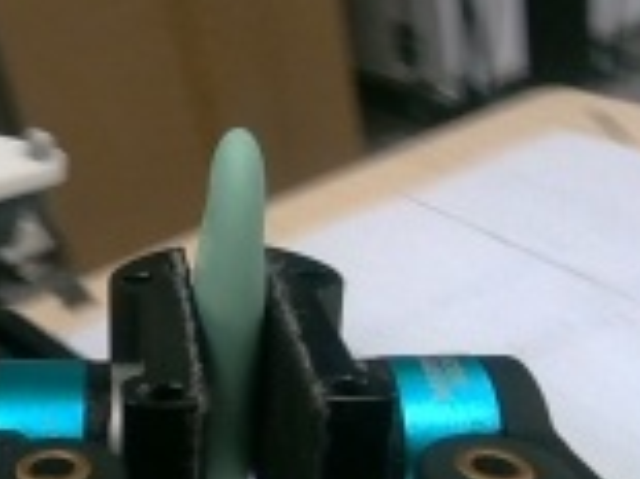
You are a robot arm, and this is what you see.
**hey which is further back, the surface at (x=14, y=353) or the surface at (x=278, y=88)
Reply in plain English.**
Comparing the surface at (x=14, y=353) with the surface at (x=278, y=88), the object at greater depth is the surface at (x=278, y=88).

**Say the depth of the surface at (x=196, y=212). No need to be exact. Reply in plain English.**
The scene depth at the surface at (x=196, y=212) is 2075 millimetres.

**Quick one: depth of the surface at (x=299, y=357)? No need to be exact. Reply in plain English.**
The distance between the lens and the surface at (x=299, y=357) is 86 millimetres.

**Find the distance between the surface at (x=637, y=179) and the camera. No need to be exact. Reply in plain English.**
From the look of it, the surface at (x=637, y=179) is 604 millimetres from the camera.

